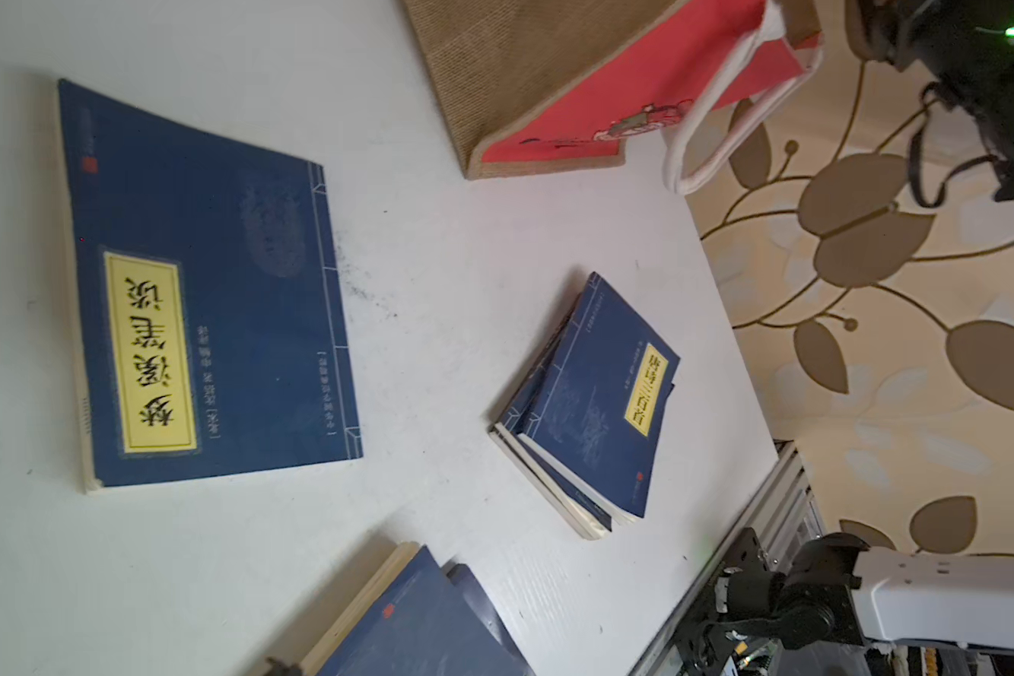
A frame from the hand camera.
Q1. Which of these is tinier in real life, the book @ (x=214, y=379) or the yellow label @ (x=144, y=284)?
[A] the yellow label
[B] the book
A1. [A] the yellow label

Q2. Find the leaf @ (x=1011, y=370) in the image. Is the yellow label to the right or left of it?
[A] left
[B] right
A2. [A] left

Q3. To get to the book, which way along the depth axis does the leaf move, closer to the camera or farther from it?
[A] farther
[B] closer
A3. [B] closer

